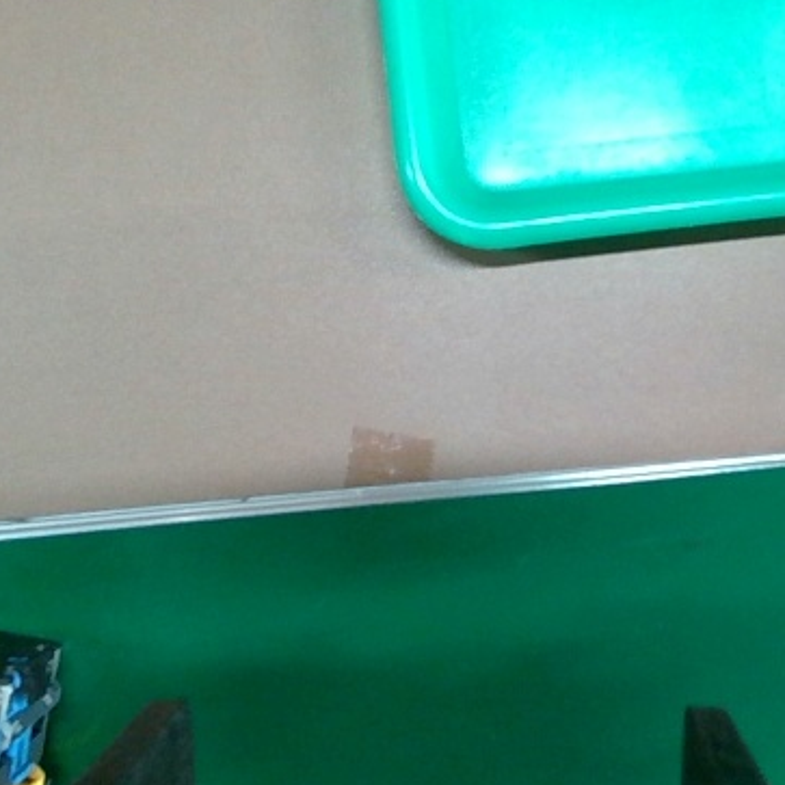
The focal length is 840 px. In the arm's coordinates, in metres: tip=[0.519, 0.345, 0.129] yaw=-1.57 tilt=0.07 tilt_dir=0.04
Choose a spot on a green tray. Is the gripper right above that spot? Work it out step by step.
Green tray: pixel (617, 65)
Where the gripper would land: (460, 627)
Offset right in the picture ≈ 0.053 m
Offset up in the picture ≈ 0.174 m
Picture right, in the arm's axes = (cos(yaw), sin(yaw)) = (cos(-1.57), sin(-1.57)) = (0.001, -1.000)
Picture up, in the arm's axes = (-sin(yaw), cos(yaw)) = (1.000, 0.001)
Move = offset right × picture right + offset up × picture up = 0.053 × (0.001, -1.000) + 0.174 × (1.000, 0.001) = (0.174, -0.053) m
Goal = tip + move = (0.519, 0.345) + (0.174, -0.053) = (0.693, 0.292) m
Distance to move = √(0.174² + (-0.053)²) = 0.182 m
Lined up (within 0.02 m)? 0.182 ≥ 0.02, so no
